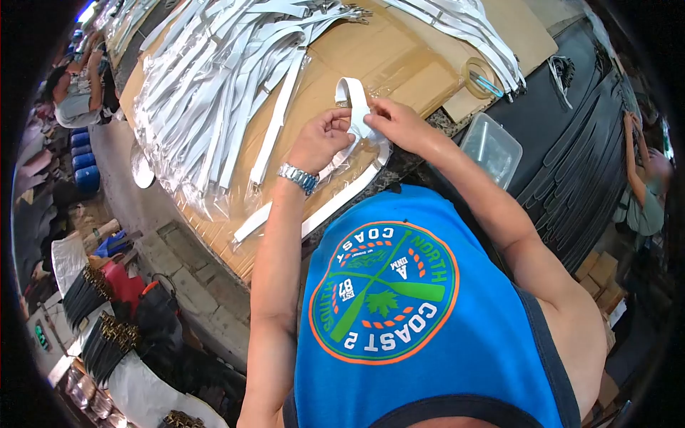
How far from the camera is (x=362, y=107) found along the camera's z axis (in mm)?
327

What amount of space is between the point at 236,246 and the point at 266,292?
0.916 feet

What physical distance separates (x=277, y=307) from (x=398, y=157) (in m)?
0.386

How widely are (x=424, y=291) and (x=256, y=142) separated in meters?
0.454

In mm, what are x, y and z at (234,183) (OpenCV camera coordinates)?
(-278, -101, 487)

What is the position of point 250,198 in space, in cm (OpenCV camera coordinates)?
(-22.9, -6.2, 48.8)

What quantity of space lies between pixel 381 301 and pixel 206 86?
1.714 feet

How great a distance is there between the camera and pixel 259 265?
30.5 cm

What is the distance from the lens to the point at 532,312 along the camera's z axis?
0.424 ft

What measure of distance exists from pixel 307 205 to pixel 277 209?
7.25 inches

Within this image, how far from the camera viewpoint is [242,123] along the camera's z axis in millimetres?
423

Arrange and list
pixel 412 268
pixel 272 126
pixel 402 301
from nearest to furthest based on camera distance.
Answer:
pixel 402 301
pixel 412 268
pixel 272 126

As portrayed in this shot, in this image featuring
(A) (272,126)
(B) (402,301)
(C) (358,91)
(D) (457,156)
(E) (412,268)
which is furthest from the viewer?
(A) (272,126)

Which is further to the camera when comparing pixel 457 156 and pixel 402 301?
pixel 457 156

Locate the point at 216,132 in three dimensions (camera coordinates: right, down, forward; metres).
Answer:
(-0.303, -0.212, 0.411)

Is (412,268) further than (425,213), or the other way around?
(425,213)

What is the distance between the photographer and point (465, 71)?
1.132ft

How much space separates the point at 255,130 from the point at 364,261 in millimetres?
384

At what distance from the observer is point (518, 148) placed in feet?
1.272

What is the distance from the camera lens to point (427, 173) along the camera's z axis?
48.1 cm

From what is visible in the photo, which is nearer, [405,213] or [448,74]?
[405,213]

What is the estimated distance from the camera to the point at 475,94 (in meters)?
0.364

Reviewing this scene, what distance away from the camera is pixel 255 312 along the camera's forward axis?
0.298m
